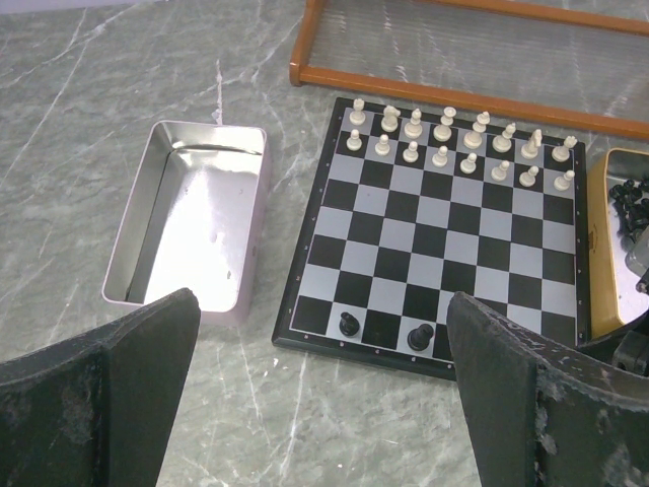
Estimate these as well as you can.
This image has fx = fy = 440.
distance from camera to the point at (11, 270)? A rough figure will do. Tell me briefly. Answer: Close to 0.43 metres.
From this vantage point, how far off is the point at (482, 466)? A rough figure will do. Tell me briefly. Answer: I'd say 0.11 metres.
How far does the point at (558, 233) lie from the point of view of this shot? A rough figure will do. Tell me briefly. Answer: The depth is 0.43 metres.
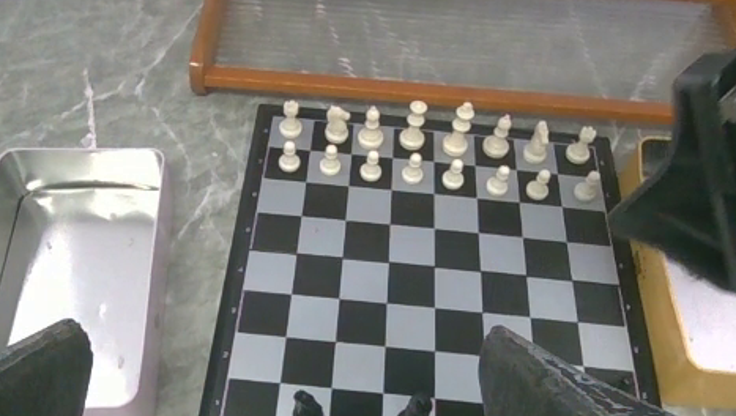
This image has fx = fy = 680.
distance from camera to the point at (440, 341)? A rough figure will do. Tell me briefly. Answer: Close to 0.44 metres.
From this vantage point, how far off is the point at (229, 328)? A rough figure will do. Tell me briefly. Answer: I'd say 0.43 metres.
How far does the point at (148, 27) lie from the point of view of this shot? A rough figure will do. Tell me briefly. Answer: The depth is 0.62 metres.
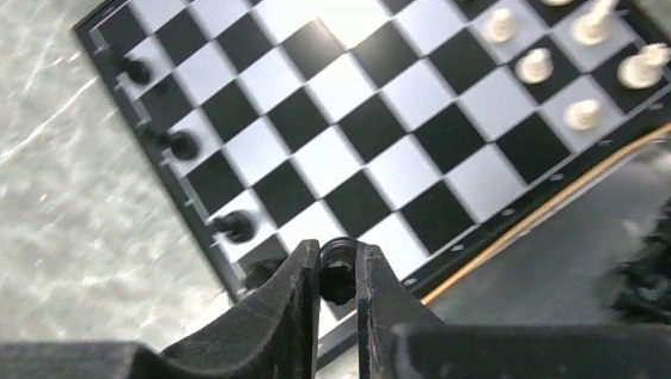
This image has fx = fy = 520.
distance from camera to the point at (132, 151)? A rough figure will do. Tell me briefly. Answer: Close to 0.36 metres.
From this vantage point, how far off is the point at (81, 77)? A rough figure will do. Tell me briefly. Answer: I'd say 0.37 metres.
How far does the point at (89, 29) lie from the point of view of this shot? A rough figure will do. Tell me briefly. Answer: The depth is 0.36 metres.
